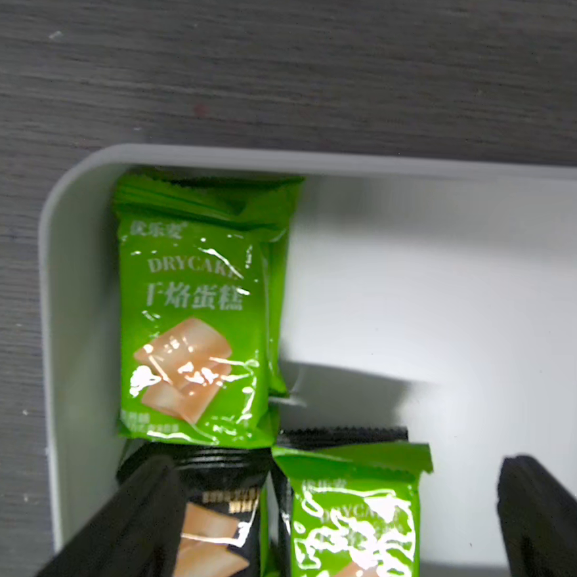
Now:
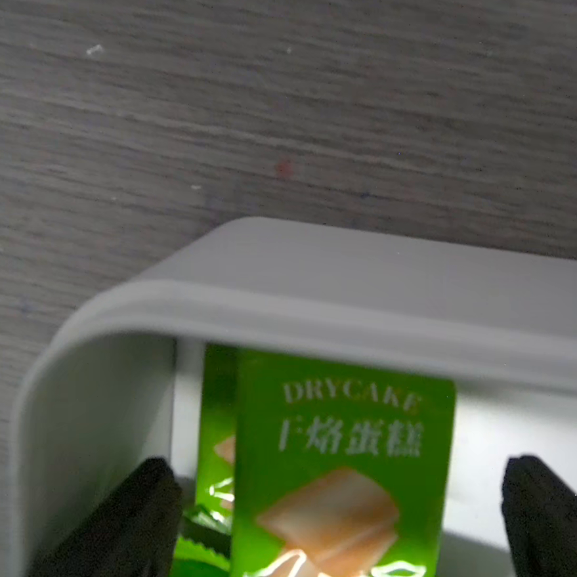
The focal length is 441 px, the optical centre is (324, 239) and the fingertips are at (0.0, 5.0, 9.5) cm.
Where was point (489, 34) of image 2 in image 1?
[330, 4]
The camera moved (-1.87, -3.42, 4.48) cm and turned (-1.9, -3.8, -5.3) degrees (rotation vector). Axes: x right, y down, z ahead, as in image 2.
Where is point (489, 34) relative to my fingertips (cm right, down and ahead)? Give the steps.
Match in image 1: (330, 4)
Lens distortion: small
Corrected for the turn = (330, 4) rotated by (1.9, 3.8, 5.3) degrees = (383, -13)
Shift in x = 383 - 489 = -106 px
Pixels from centre = 383 - 324 = 59 px
Depth = (focal length × move right - pixels from centre × move ahead) / shift = (441 × (-1.87) - 59 × 4.48) / (-106) = (-824.67 - 264.32) / (-106) = -1088.99 / (-106) = 10.3 cm
Right of the camera ≈ 3.8 cm
Down from the camera ≈ -4.5 cm
From the fingertips = (right, down, depth) - fingertips = (3.8, -4.5, 10.3) - (0.0, 5.0, 9.5) = (3.8, -9.5, 0.8) cm
Between the fingers? no
